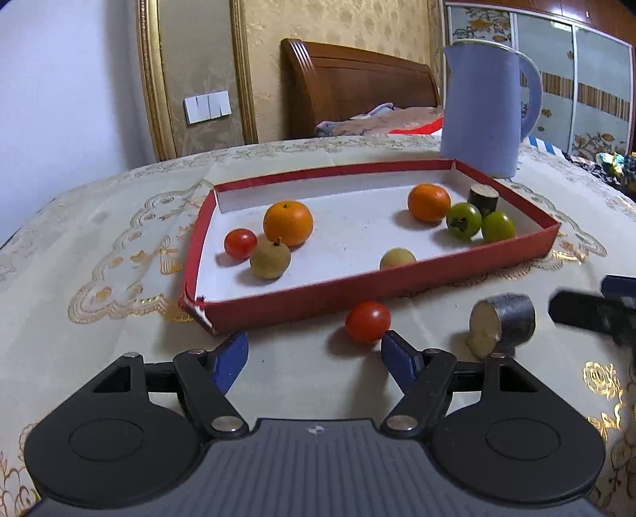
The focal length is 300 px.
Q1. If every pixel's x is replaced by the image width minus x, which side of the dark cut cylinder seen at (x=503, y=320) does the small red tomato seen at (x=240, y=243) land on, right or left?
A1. Right.

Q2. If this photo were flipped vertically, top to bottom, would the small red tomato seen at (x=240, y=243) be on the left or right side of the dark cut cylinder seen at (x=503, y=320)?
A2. Left.

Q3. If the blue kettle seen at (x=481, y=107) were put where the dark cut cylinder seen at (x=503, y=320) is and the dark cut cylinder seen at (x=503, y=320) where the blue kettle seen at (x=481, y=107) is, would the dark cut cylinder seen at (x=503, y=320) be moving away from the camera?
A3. Yes.

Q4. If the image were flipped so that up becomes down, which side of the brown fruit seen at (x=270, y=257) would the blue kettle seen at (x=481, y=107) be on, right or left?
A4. Right.

